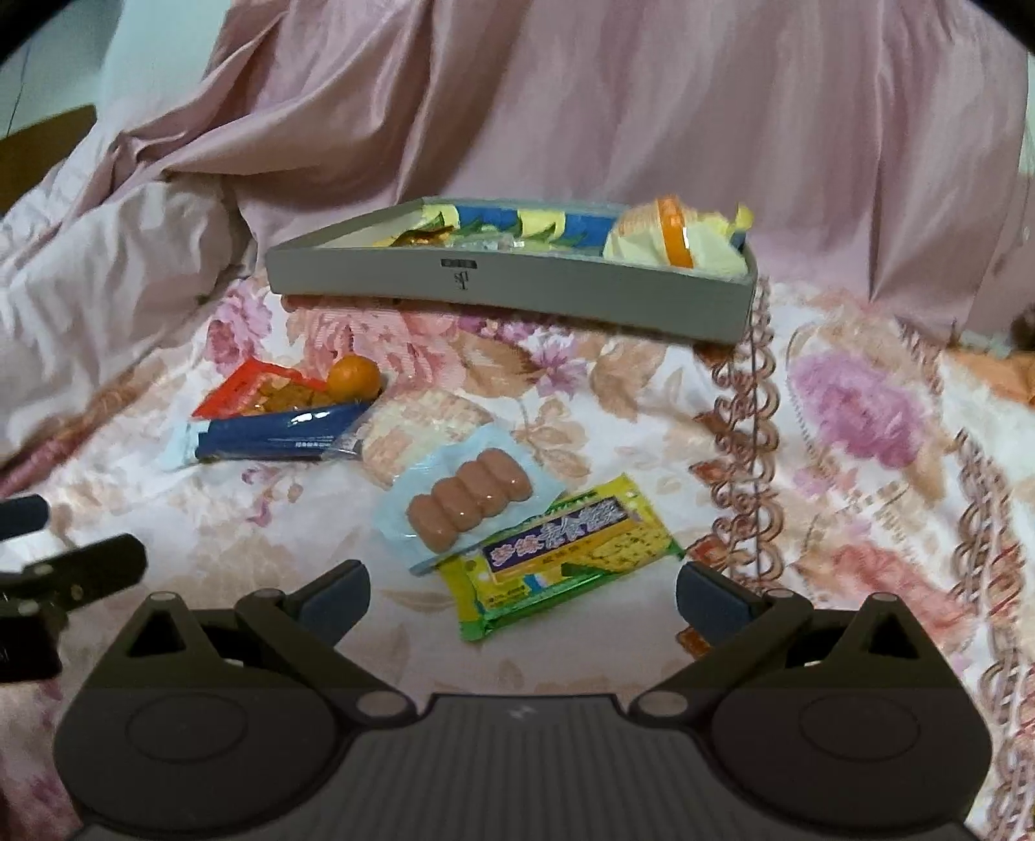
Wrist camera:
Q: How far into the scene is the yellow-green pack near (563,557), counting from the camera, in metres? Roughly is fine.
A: 0.22 metres
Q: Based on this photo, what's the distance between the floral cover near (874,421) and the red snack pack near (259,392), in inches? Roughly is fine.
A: 17 inches
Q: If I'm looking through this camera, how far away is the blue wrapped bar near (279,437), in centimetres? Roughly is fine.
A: 28 centimetres
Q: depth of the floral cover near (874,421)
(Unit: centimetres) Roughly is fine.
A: 22 centimetres
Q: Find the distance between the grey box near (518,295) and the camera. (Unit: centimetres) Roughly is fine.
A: 27 centimetres
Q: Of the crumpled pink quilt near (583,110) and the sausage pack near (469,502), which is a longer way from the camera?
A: the crumpled pink quilt
